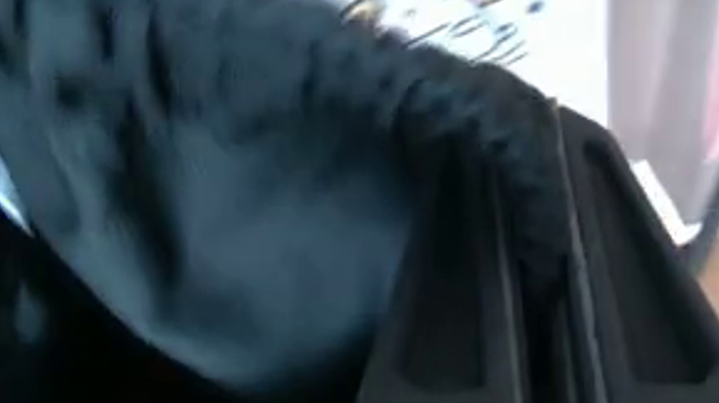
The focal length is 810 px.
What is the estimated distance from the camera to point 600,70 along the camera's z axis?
83.3 cm

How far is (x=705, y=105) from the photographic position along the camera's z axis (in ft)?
3.214

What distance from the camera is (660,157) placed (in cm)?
115.1

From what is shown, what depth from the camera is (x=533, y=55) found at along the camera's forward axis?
0.750m

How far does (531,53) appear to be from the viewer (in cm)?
74.3

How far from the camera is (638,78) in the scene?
40.32 inches
